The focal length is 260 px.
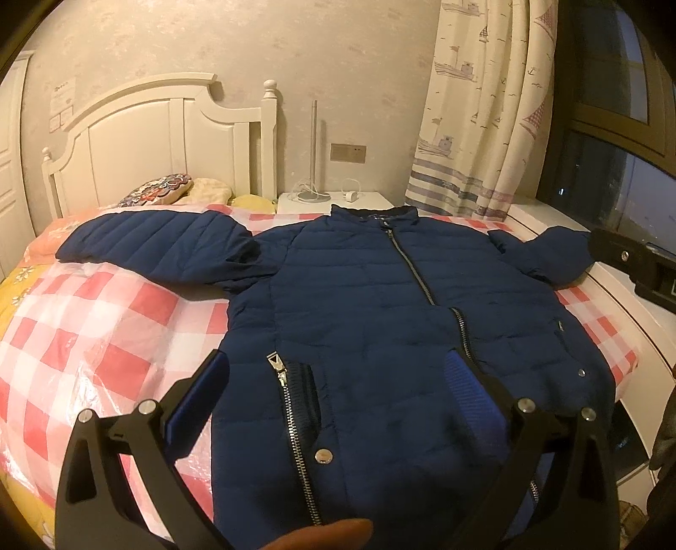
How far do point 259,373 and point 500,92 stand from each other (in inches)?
40.78

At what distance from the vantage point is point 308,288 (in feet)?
1.165

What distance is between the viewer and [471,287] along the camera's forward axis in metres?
0.368

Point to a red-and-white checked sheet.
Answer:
(97, 322)

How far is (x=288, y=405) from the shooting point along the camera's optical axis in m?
0.202

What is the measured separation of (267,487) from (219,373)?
0.123 m

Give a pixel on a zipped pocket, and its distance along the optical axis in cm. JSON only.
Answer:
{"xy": [296, 406], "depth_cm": 20.0}

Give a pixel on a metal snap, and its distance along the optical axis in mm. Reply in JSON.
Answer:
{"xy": [324, 456], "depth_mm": 167}

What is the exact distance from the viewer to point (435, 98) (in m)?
0.854

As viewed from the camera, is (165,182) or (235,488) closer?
(235,488)

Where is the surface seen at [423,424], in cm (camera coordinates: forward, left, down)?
(19.2, -7.5, 12.7)

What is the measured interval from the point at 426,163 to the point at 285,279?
0.908m

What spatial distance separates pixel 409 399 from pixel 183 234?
389 millimetres

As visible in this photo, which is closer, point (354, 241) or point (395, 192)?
point (354, 241)

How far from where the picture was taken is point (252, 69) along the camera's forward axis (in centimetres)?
85.7

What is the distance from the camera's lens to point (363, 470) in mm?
160

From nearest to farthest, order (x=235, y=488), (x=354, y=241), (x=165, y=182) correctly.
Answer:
(x=235, y=488) → (x=354, y=241) → (x=165, y=182)

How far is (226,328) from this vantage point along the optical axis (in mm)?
297

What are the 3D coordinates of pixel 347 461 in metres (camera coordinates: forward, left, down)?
(0.165, -0.008, 0.142)

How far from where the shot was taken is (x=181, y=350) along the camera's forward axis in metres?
0.257
